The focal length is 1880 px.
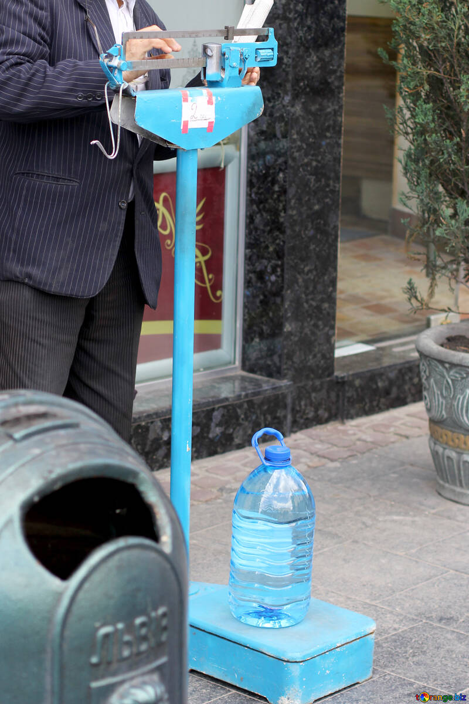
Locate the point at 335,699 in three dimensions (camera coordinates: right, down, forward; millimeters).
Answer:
(284, 979, 5314)

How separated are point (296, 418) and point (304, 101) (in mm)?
1718

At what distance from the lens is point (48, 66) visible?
478 centimetres

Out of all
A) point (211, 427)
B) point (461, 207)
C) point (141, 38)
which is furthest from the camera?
point (211, 427)

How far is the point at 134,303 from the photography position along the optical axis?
5599mm

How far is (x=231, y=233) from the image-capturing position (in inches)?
387

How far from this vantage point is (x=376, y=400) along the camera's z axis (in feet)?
35.0

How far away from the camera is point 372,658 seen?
5.53 m

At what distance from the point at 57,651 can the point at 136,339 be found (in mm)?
3468

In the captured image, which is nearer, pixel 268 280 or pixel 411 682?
pixel 411 682

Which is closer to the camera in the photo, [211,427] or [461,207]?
[461,207]

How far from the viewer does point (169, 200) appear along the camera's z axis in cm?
931

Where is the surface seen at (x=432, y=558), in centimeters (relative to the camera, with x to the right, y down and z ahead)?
(75, 78, 715)

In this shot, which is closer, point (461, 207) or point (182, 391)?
point (182, 391)

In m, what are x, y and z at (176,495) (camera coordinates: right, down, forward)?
(-0.16, 0.39, 5.16)

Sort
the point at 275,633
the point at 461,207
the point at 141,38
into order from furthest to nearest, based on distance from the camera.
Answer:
the point at 461,207 → the point at 275,633 → the point at 141,38

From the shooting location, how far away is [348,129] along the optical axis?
10936mm

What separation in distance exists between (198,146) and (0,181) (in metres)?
0.81

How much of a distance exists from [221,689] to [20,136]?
5.46ft

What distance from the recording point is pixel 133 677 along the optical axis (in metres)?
2.46

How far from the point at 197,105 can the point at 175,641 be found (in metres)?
2.21

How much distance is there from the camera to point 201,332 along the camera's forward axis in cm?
989

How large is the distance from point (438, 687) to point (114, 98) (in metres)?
2.05
